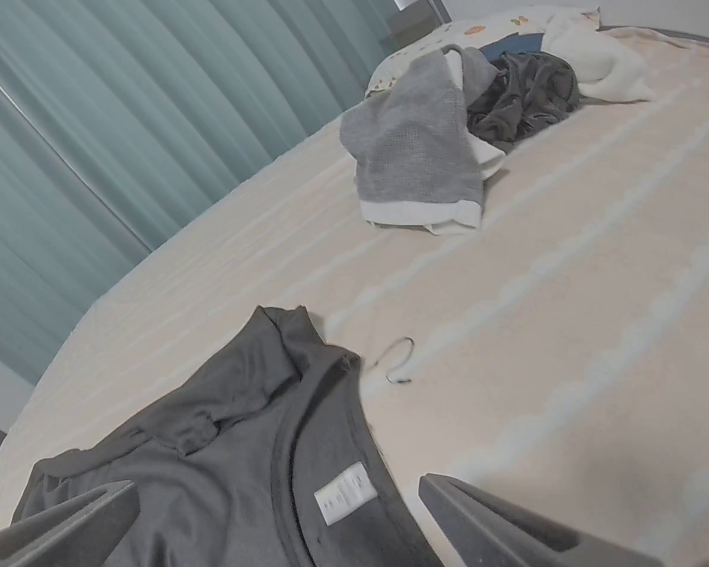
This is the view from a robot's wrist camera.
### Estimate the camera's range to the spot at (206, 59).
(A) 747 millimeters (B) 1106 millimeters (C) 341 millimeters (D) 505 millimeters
B

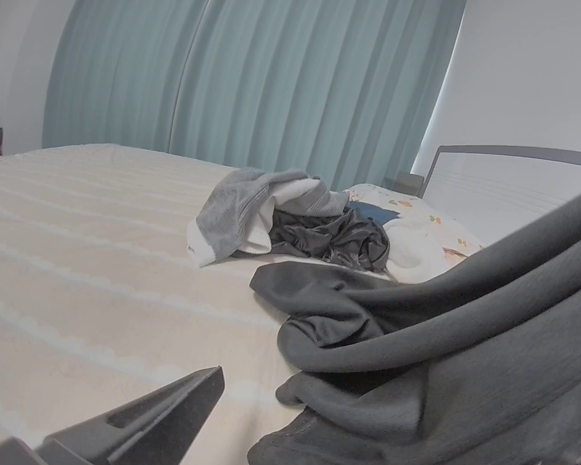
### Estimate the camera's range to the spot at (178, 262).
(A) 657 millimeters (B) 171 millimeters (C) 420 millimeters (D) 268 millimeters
D

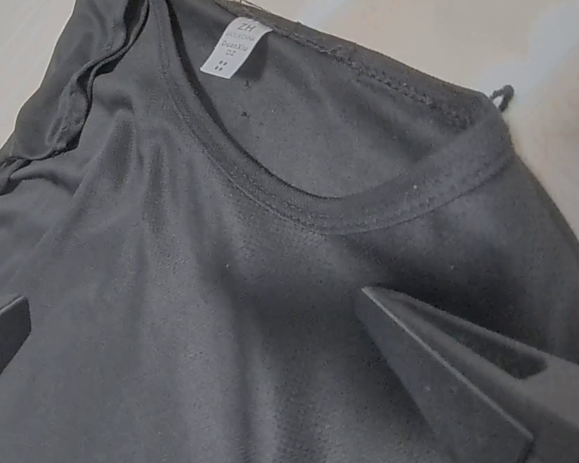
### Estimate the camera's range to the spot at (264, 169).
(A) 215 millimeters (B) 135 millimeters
B

